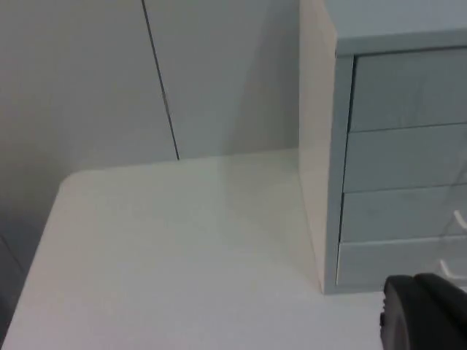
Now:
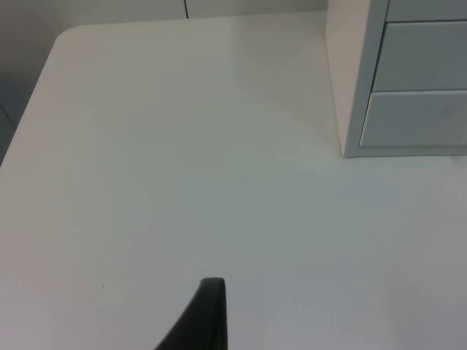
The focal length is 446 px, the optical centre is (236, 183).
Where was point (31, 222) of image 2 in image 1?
out of view
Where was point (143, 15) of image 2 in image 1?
[139, 159]
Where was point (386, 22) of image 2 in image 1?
[343, 193]
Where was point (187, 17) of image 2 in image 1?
[178, 158]
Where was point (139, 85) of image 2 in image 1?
[136, 227]
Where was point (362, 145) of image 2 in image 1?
[338, 284]
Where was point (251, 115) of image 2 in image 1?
[238, 253]
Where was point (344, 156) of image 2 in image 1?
[324, 292]
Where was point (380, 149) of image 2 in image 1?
[354, 285]
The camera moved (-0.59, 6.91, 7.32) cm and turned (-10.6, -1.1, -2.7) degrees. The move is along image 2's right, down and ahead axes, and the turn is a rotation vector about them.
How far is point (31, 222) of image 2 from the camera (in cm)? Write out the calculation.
In image 1: out of view, so can't triangulate
Estimated depth ≈ 48.5 cm
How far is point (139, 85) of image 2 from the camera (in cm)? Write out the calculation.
In image 1: (136, 227)
Lens distortion: small
Without the rotation = (136, 227) rotated by (10.6, 1.1, 2.7) degrees = (145, 140)
Parallax in y = 140 − 85 = 55 px
Pixels from centre = 140 − 183 = -43 px
Depth = (focal length × move down − pixels from centre × move ahead) ÷ parallax = (446 × 6.91 − (-43) × 7.32) ÷ 55 = (3081.86 − (-314.76)) ÷ 55 = 3396.62 ÷ 55 = 61.8 cm
